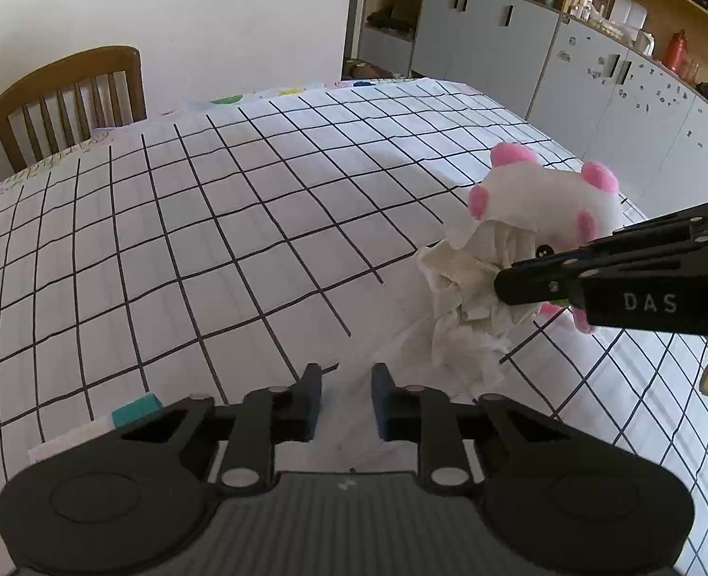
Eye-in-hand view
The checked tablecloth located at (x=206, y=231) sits 24 cm from the camera.
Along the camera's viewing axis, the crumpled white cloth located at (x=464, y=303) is 17 cm out.
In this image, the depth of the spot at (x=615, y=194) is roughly 18 cm.
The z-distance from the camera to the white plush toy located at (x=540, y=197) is 19 cm.
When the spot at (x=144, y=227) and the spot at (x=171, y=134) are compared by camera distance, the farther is the spot at (x=171, y=134).
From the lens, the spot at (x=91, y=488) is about 4 cm away.
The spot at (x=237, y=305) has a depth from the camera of 20 cm.
